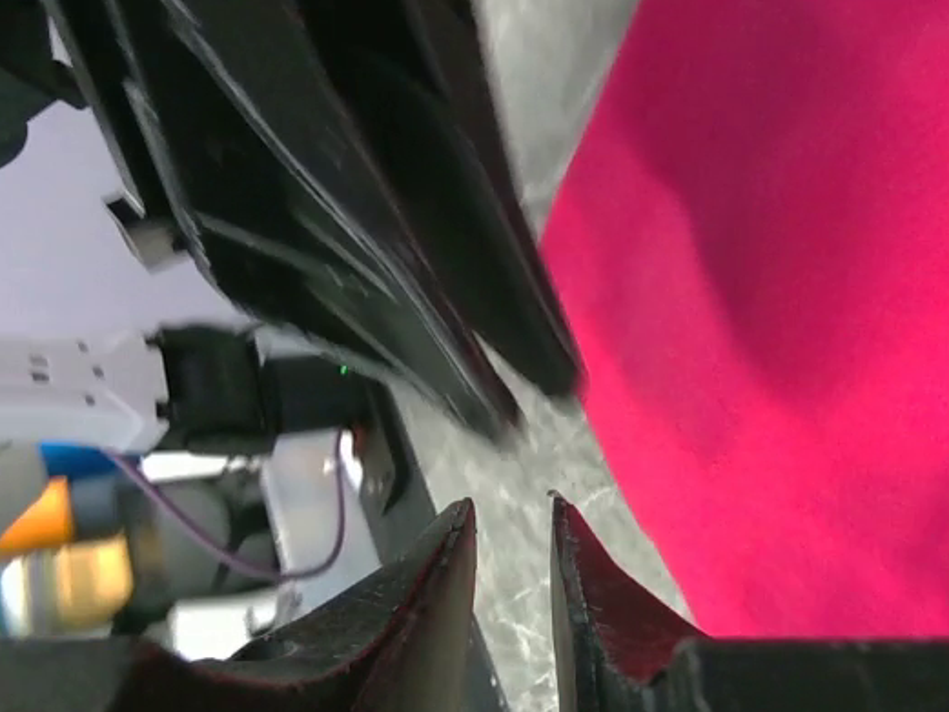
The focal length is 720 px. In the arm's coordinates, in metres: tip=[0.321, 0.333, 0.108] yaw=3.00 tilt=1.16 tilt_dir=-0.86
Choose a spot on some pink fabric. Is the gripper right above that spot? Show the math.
Pink fabric: pixel (824, 244)
Spot straight below the gripper: (766, 467)
Offset right in the image ~ 0.013 m
Offset up in the image ~ 0.055 m
Image right, in the arm's axes = (cos(yaw), sin(yaw)) = (cos(3.00), sin(3.00)) = (-0.990, 0.141)
Image up, in the arm's axes = (-sin(yaw), cos(yaw)) = (-0.141, -0.990)
Move = offset right * image right + offset up * image up = 0.013 * (-0.990, 0.141) + 0.055 * (-0.141, -0.990) = (-0.021, -0.053) m
Target = tip + move = (0.321, 0.333) + (-0.021, -0.053) = (0.300, 0.280) m
Distance to move = sqrt((-0.021)**2 + (-0.053)**2) = 0.057 m
Lined up (within 0.02 m)? 0.057 >= 0.02, so no
